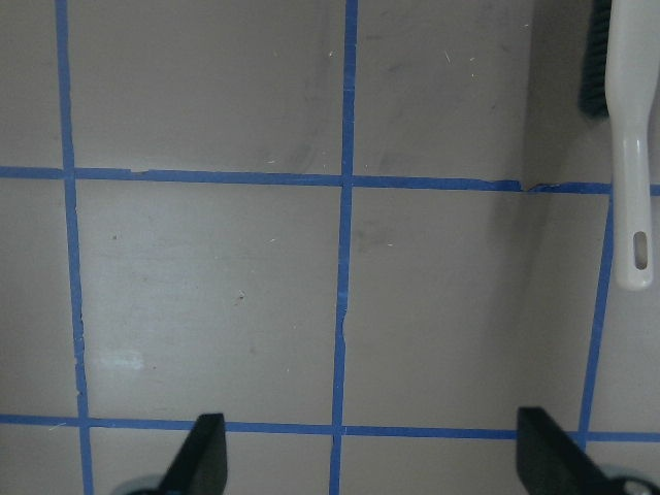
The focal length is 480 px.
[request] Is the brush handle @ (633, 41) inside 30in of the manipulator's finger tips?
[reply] Yes
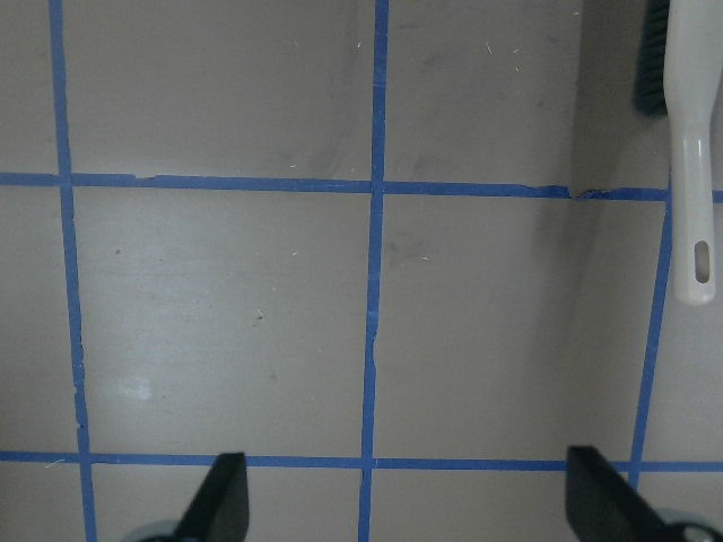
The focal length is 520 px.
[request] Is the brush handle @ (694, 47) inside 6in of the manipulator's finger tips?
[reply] No
